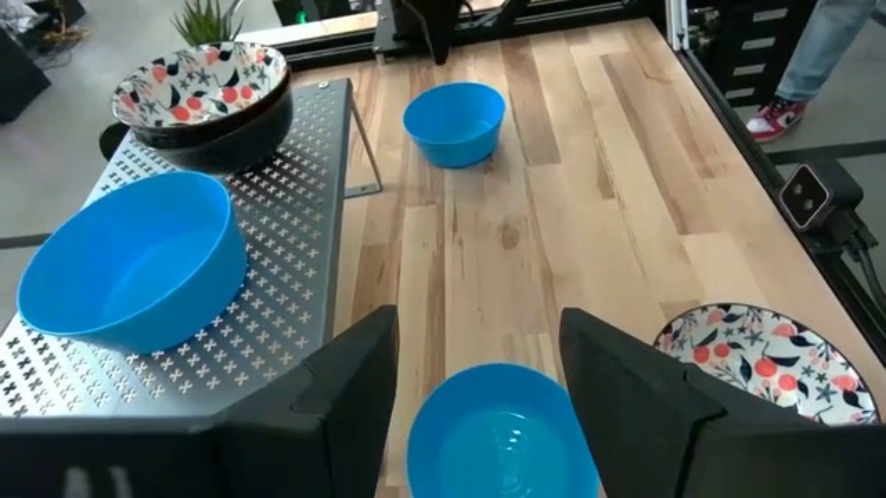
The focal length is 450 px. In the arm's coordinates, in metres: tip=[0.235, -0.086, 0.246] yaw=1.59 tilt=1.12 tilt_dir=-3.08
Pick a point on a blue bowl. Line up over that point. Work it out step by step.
Blue bowl: pixel (501, 432)
Going straight down, the gripper lands: below the picture
Offset right in the picture ≈ 0.006 m
Offset up in the picture ≈ 0.071 m
Picture right, in the arm's axes = (cos(yaw), sin(yaw)) = (cos(1.59), sin(1.59)) = (-0.019, 1.000)
Picture up, in the arm's axes = (-sin(yaw), cos(yaw)) = (-1.000, -0.019)
Move = offset right × picture right + offset up × picture up = 0.006 × (-0.019, 1.000) + 0.071 × (-1.000, -0.019) = (-0.071, 0.005) m
Target = tip + move = (0.235, -0.086) + (-0.071, 0.005) = (0.164, -0.081) m
Length of the move = √((-0.071)² + 0.005²) = 0.071 m
Lined up before moving (within 0.02 m)? 0.071 ≥ 0.02, so no
